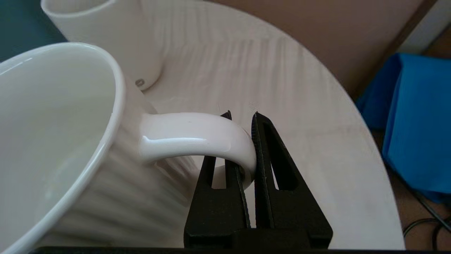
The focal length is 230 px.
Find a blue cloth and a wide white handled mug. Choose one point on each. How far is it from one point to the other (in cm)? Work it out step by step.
Blue cloth: pixel (404, 101), depth ≈ 40.3 cm
Wide white handled mug: pixel (77, 101), depth ≈ 11.7 cm
Difference in the image plane ≈ 40.1 cm
Depth difference = 40.3 - 11.7 = 28.6 cm
Total distance = √(difference in the image plane² + depth difference²) = √(40.1² + 28.6²) = 49.3 cm
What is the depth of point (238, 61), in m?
0.28
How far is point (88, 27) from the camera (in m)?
0.19
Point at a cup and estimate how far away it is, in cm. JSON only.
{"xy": [104, 23], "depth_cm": 18.7}
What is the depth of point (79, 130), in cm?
12.7
